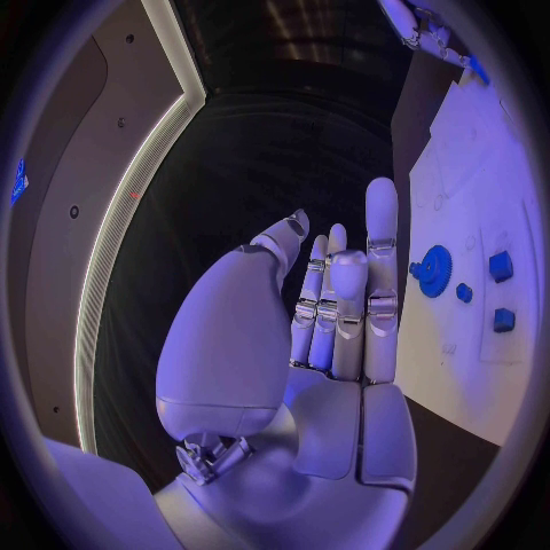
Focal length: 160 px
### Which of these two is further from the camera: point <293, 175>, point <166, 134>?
point <166, 134>

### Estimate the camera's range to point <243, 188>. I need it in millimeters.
750 mm

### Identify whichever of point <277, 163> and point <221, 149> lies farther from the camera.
point <221, 149>

